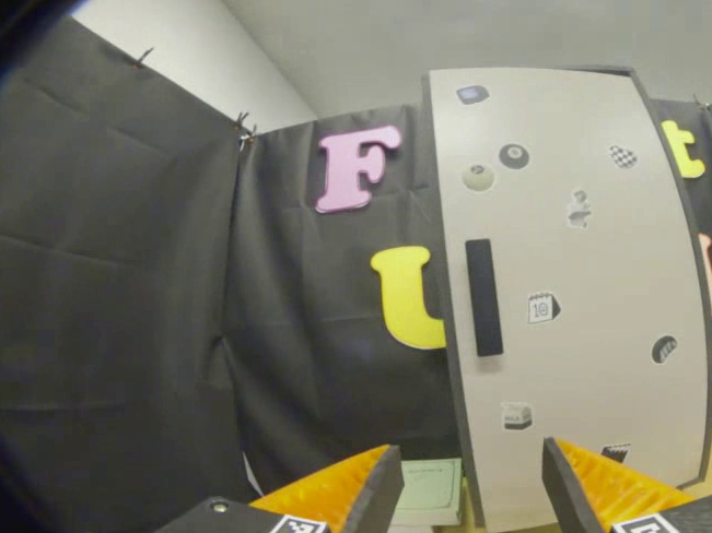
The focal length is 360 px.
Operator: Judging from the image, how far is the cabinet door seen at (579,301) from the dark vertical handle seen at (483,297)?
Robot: 13.5 cm
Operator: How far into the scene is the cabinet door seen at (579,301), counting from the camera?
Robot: 39.8 cm
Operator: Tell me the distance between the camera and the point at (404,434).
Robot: 89.1 cm
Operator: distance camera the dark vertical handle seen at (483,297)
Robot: 44.4 cm
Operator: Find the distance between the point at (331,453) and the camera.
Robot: 97.0 cm
